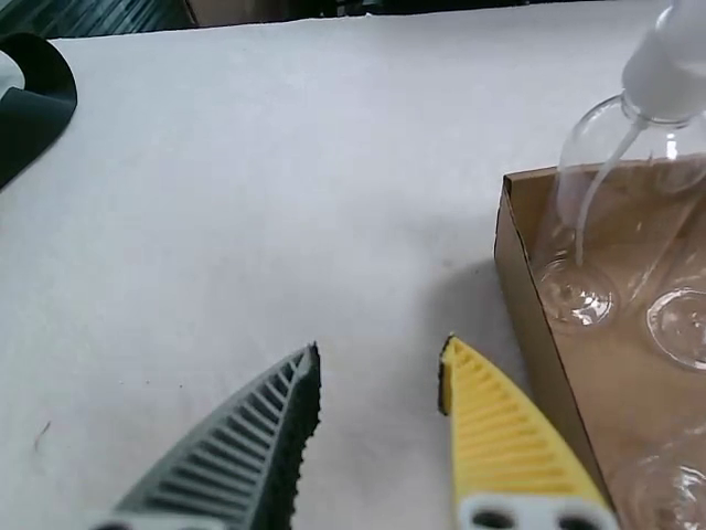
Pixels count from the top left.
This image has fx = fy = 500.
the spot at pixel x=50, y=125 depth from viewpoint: 0.37 meters
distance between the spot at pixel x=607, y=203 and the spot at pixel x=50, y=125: 0.38 meters
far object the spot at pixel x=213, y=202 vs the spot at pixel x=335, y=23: the spot at pixel x=335, y=23
